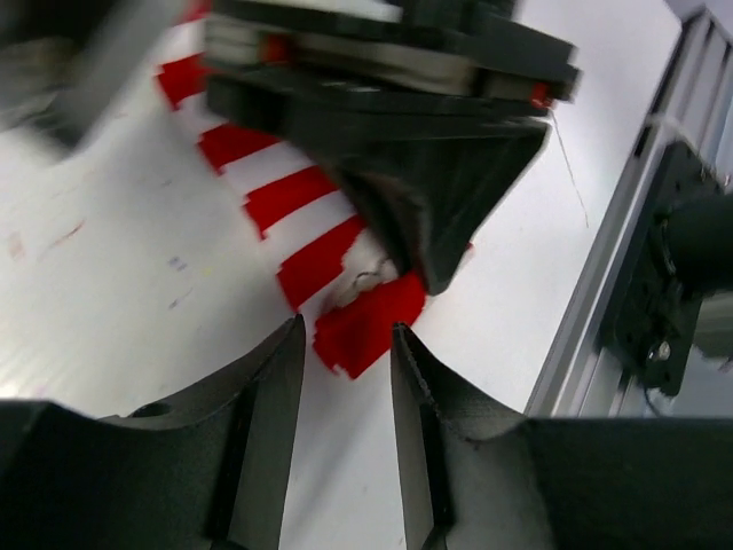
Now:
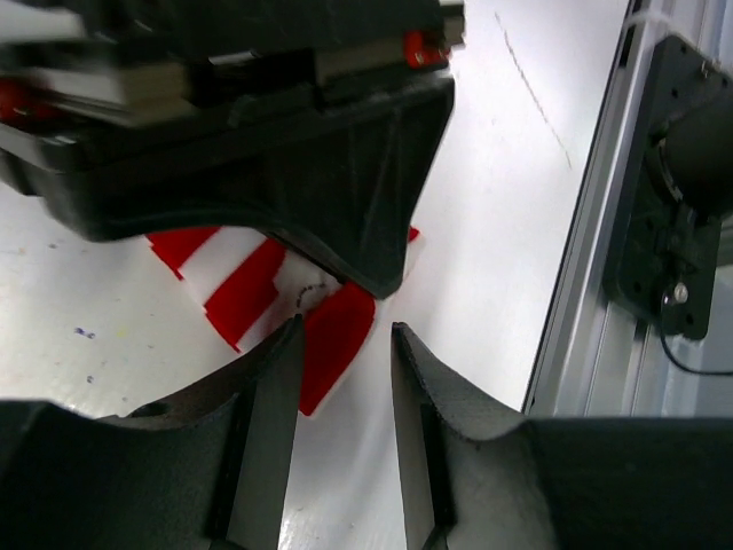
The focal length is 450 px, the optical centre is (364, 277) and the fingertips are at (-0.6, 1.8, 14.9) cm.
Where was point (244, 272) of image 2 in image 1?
[320, 244]
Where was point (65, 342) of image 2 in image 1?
[159, 267]
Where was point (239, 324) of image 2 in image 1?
[305, 290]
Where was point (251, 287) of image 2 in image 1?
[323, 258]
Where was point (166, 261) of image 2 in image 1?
[256, 220]
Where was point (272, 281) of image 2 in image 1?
[341, 258]
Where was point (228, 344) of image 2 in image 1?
[291, 306]
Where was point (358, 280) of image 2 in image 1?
[427, 270]
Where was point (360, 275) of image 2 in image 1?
[430, 266]
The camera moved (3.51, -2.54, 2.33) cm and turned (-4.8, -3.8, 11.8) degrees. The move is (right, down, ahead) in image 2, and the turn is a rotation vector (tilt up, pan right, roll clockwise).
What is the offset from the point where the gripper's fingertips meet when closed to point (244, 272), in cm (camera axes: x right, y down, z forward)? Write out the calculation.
Match in image 1: (320, 244)
Lens distortion: small
With the camera's turn undone = (320, 244) rotated by (4.8, 3.8, -11.8) degrees = (340, 213)
Disparity in x = 340 - 244 = 96 px
Pixels from centre = 340 - 364 = -24 px
Depth = (focal length * move right - pixels from centre * move ahead) / disparity = (450 * 3.51 - (-24) * 2.33) / 96 = (1579.5 - (-55.92)) / 96 = 1635.42 / 96 = 17.0 cm
Right of the camera = (x - centre x) * depth / focal length = (244 - 364) * 17.0 / 450 = -4.5 cm
Down from the camera = (y - centre y) * depth / focal length = (272 - 277) * 17.0 / 450 = -0.2 cm
Offset = (right, down, depth) - fingertips = (-4.5, -0.2, 17.0) - (-0.6, 1.8, 14.9) = (-3.9, -2.0, 2.1) cm
If I closed now, would that point be between the fingertips? no
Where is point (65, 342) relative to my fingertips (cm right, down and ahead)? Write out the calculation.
Match in image 1: (159, 267)
Lens distortion: small
With the camera's turn undone = (159, 267) rotated by (4.8, 3.8, -11.8) degrees = (192, 268)
Disparity in x = 192 - 65 = 127 px
Pixels from centre = 192 - 364 = -172 px
Depth = (focal length * move right - pixels from centre * move ahead) / disparity = (450 * 3.51 - (-172) * 2.33) / 127 = (1579.5 - (-400.76)) / 127 = 1980.26 / 127 = 15.6 cm
Right of the camera = (x - centre x) * depth / focal length = (65 - 364) * 15.6 / 450 = -10.4 cm
Down from the camera = (y - centre y) * depth / focal length = (342 - 277) * 15.6 / 450 = 2.3 cm
Offset = (right, down, depth) - fingertips = (-10.4, 2.3, 15.6) - (-0.6, 1.8, 14.9) = (-9.8, 0.5, 0.7) cm
If I closed now, would that point be between the fingertips? no
